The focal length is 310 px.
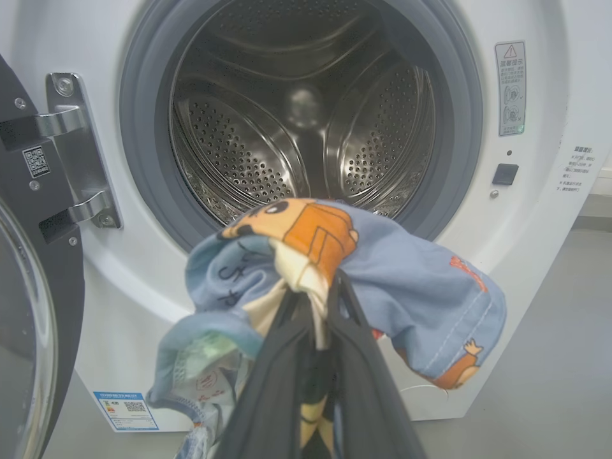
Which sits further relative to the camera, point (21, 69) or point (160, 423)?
point (160, 423)

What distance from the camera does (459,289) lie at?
11.4 centimetres

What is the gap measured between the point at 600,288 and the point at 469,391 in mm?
759

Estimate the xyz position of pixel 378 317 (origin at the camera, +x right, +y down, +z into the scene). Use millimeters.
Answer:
(25, 31, 108)

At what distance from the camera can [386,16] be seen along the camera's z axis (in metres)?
0.250

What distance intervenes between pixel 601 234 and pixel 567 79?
4.489 feet

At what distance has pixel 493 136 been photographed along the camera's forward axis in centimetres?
29.2

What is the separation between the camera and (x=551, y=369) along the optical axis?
64.1cm

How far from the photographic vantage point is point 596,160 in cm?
28.8

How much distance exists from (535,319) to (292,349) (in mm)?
943

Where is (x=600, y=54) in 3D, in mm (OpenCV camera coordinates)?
(253, -151, 237)

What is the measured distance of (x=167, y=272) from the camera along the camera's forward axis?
36.1 centimetres

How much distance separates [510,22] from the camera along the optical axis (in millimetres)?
239

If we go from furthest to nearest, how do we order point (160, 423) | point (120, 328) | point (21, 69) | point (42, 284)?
point (160, 423)
point (120, 328)
point (21, 69)
point (42, 284)

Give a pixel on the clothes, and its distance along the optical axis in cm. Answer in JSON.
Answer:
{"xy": [417, 287], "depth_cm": 11.1}

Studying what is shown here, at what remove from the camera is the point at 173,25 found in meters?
0.236

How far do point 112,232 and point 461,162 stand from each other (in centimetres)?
36.3

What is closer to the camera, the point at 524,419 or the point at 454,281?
the point at 454,281

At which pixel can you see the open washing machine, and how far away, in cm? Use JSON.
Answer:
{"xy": [532, 242], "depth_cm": 33.7}
